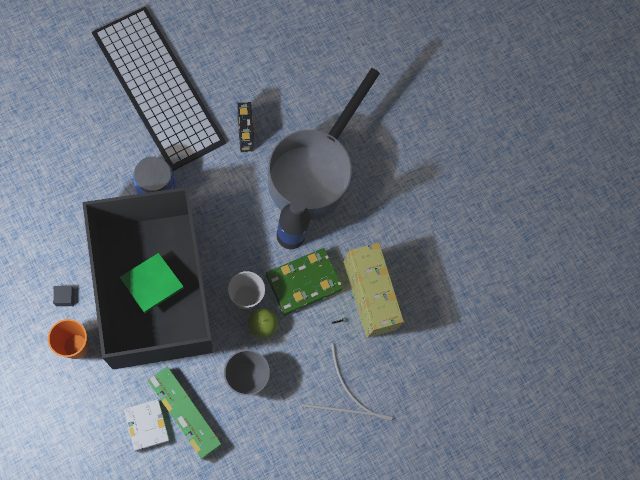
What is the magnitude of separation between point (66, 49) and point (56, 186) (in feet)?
1.013

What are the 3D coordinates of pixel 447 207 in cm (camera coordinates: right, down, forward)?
(27.3, -7.0, 209.8)

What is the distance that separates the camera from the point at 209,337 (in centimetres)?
181.2

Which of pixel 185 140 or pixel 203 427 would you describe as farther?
pixel 185 140

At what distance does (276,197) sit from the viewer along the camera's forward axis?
2007 mm

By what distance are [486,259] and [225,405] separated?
0.625 m

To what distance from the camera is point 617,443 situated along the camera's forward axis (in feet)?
6.573

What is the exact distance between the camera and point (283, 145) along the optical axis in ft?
6.680

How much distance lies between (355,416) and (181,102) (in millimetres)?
753

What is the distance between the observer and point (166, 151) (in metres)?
2.054

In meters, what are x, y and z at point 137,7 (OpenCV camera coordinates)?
(-0.400, -0.509, 2.148)

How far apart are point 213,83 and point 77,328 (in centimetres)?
60.5

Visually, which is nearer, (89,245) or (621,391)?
(89,245)

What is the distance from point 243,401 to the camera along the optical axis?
6.418ft

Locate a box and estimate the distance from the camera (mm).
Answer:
[304,281], 1995 mm

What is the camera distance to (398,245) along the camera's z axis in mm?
2067

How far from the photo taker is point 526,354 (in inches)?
80.03

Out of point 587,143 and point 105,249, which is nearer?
point 105,249
